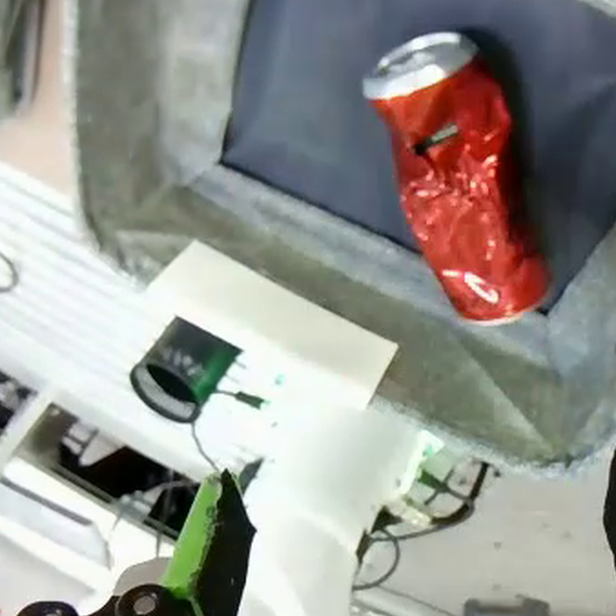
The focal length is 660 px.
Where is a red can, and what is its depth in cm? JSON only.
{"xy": [440, 102], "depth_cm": 25.5}
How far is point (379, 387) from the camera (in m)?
0.329
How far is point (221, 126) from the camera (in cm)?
33.5
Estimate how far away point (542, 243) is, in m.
0.329
